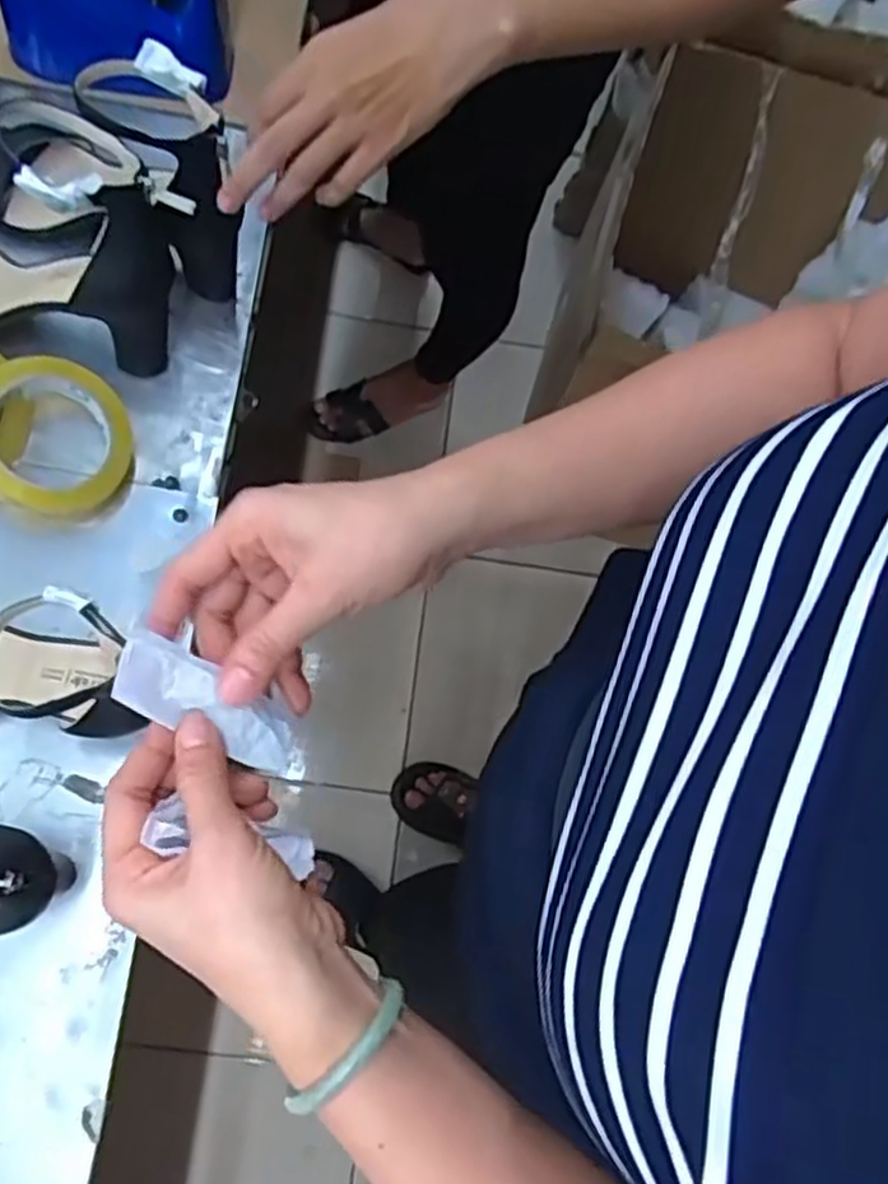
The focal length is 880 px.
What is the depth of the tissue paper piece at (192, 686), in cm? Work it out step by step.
Endpoints: (119, 659), (296, 747)
Real size: about 8.2 cm
Size in pixels = sqrt((296 - 119)^2 + (747 - 659)^2) = 198 px
Depth = focal length * real size / size in pixels = 880 * 8.2 / 198 = 36.4 cm
